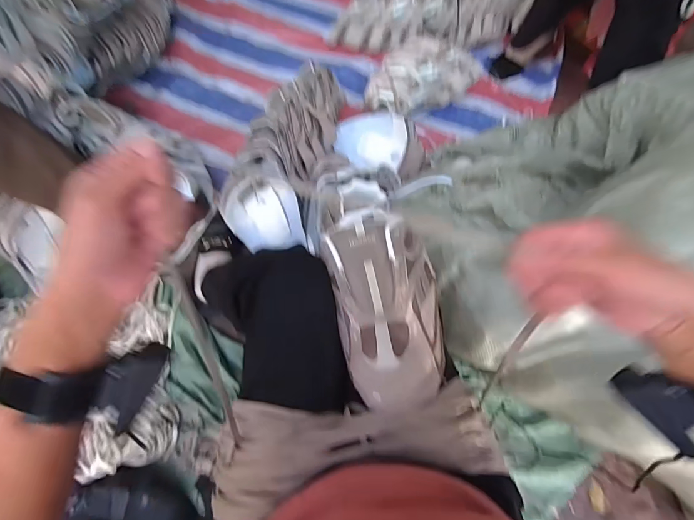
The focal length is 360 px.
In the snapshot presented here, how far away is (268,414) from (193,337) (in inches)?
17.98

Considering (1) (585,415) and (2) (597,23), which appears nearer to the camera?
(1) (585,415)

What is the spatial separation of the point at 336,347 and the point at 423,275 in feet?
0.490

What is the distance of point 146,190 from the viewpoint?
240 mm

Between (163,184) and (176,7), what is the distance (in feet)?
3.911

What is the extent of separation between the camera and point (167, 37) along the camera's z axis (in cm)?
103.6

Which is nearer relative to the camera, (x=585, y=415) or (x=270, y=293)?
(x=270, y=293)

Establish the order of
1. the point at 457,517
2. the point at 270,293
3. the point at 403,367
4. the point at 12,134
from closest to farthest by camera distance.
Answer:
1. the point at 457,517
2. the point at 403,367
3. the point at 270,293
4. the point at 12,134

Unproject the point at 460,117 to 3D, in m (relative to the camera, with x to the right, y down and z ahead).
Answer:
(0.317, -0.404, 1.021)

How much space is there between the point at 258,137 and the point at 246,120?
0.201 metres

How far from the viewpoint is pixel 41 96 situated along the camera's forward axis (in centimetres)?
66.6

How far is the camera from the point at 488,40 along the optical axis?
105.1 centimetres

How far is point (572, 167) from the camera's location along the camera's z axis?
86.8 centimetres

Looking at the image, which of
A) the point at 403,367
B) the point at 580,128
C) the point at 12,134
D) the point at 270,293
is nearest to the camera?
the point at 403,367

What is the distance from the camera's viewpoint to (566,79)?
1121 millimetres

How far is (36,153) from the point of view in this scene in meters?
0.568

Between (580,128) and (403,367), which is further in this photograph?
(580,128)

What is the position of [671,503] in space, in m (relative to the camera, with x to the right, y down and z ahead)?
(0.616, 0.464, 0.741)

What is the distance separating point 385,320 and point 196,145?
2.501 ft

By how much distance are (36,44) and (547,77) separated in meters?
1.248

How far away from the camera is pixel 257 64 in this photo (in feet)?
3.471

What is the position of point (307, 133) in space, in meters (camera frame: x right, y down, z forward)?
(-0.101, -0.317, 0.879)

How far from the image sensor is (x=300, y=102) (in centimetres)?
86.4
